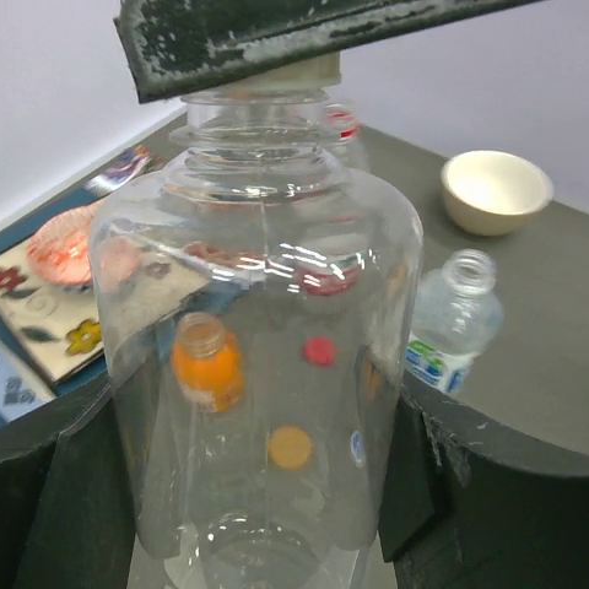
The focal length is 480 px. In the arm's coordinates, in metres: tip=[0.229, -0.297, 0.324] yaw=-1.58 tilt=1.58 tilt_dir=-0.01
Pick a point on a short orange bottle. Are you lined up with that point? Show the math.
Short orange bottle: pixel (205, 352)
Spot straight below the gripper: (257, 357)
Error right in the image ≈ -0.005 m
Error up in the image ≈ -0.039 m
Image right, in the arm's axes = (cos(yaw), sin(yaw)) = (cos(-1.58), sin(-1.58)) = (-0.009, -1.000)
Image up, in the arm's axes = (-sin(yaw), cos(yaw)) = (1.000, -0.009)
Move = error right × image right + error up × image up = -0.005 × (-0.009, -1.000) + (-0.039) × (1.000, -0.009) = (-0.039, 0.005) m
Goal = tip + move = (0.229, -0.297) + (-0.039, 0.005) = (0.190, -0.292) m
Distance to move = √((-0.039)² + 0.005²) = 0.039 m
Lined up (within 0.02 m)? 0.039 ≥ 0.02, so no
